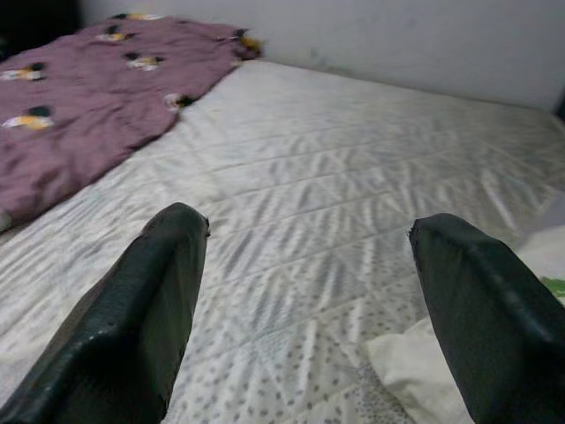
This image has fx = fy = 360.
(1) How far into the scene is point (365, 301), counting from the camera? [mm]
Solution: 517 mm.
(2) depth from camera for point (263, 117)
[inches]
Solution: 37.7 in.
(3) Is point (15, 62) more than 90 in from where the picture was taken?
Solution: Nope.
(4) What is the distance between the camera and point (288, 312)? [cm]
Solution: 48.9 cm.
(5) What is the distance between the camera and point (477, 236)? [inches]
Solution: 3.1 in.
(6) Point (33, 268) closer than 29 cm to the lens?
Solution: Nope.
